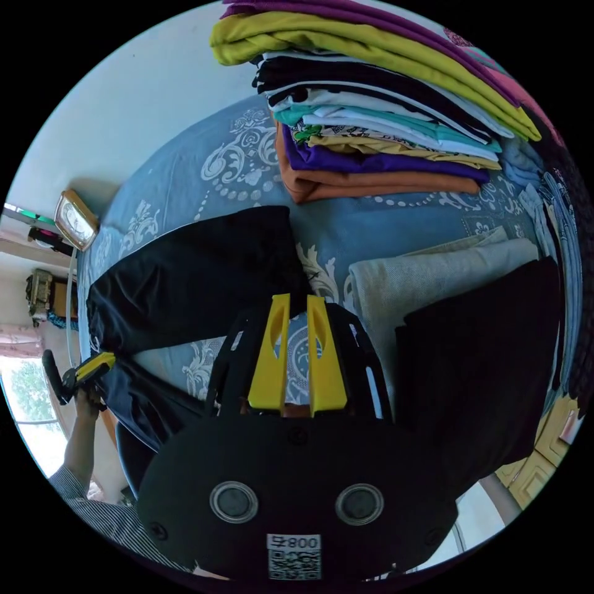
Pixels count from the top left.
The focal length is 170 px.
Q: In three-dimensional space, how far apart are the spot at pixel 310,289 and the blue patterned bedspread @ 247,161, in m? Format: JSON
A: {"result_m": 0.291}
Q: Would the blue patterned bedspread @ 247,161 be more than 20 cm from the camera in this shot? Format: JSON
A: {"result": true}
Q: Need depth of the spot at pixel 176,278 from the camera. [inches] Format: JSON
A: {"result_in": 10.8}
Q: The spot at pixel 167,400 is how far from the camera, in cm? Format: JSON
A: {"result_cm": 26.6}
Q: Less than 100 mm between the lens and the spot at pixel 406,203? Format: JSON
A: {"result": false}
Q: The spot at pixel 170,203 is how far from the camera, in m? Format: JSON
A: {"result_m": 0.319}
